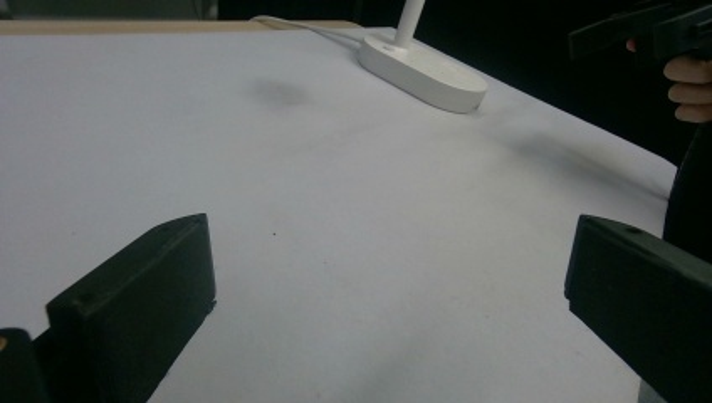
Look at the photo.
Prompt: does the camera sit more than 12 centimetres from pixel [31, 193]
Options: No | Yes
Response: Yes

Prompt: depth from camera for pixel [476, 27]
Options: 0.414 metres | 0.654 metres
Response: 0.654 metres

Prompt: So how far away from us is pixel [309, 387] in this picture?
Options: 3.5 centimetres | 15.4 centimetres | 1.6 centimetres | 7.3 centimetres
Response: 15.4 centimetres

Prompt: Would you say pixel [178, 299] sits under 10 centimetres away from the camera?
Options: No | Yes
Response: Yes

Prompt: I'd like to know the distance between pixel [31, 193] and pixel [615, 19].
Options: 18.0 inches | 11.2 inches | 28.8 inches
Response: 18.0 inches

